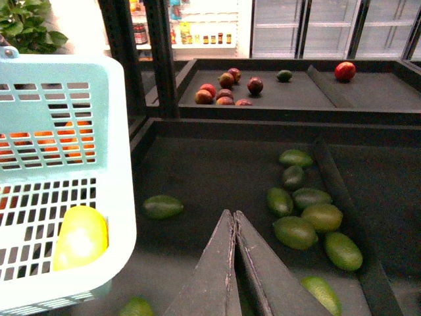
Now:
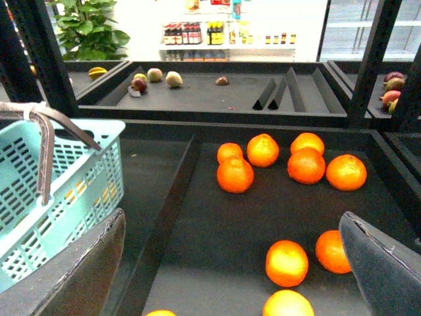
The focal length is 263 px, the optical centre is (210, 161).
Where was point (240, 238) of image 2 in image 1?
hidden
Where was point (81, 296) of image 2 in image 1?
on the gripper
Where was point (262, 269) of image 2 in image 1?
hidden
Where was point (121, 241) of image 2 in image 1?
on the gripper
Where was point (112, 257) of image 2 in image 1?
on the gripper
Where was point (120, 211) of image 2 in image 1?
on the gripper
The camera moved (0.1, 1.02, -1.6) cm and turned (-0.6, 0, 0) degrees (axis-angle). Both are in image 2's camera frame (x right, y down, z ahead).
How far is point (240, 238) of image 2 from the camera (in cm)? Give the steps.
Same point in image 1: hidden, so can't triangulate
Estimated depth: about 58.8 cm
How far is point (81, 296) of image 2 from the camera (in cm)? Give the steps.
Same point in image 1: it moves with the camera, so can't triangulate
Estimated depth: about 7.2 cm
